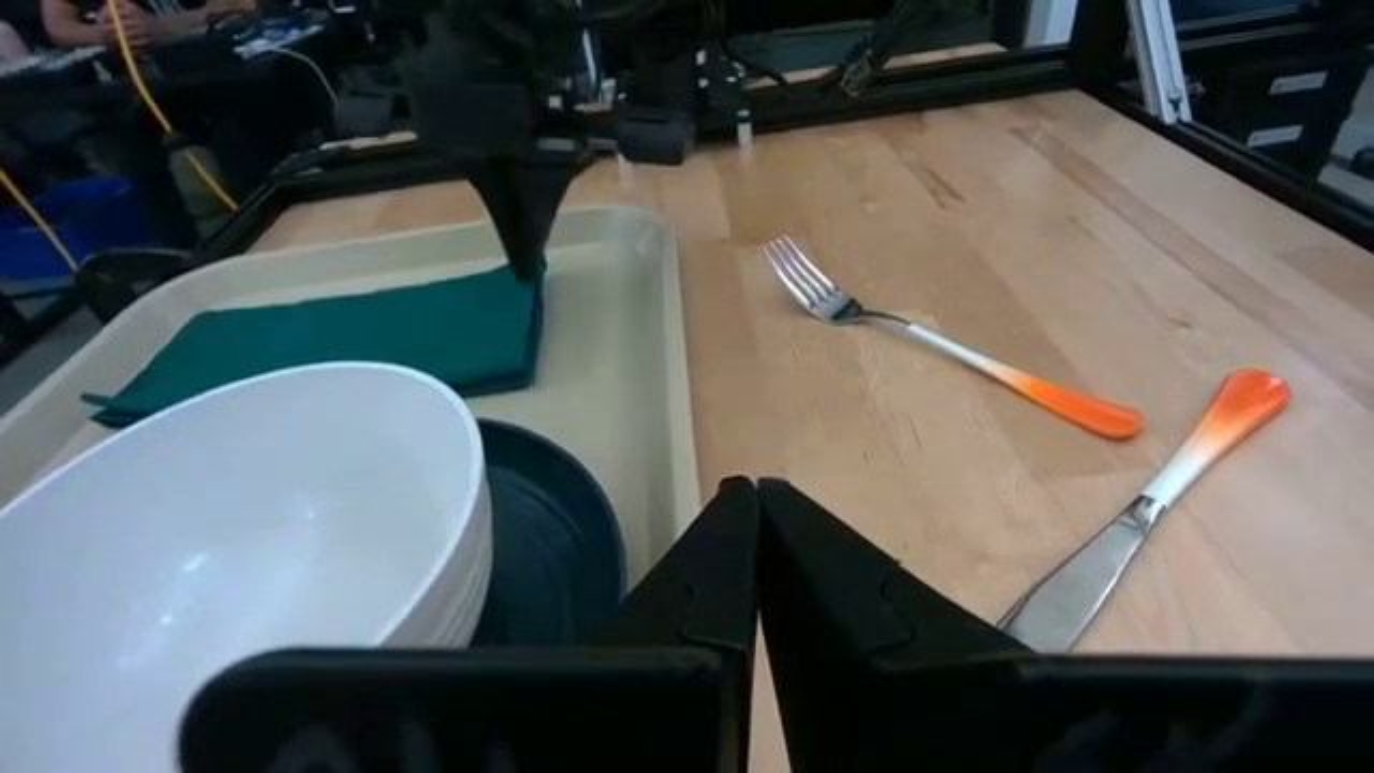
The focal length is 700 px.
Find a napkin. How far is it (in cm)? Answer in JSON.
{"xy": [456, 329], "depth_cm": 39.1}
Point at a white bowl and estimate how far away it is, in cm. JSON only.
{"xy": [254, 527], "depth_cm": 24.1}
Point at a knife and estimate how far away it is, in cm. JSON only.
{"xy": [1046, 621], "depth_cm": 22.9}
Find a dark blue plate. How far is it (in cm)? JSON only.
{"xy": [554, 591], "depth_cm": 24.0}
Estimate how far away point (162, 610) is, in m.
0.214
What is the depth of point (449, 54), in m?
0.290
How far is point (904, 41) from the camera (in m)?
0.638
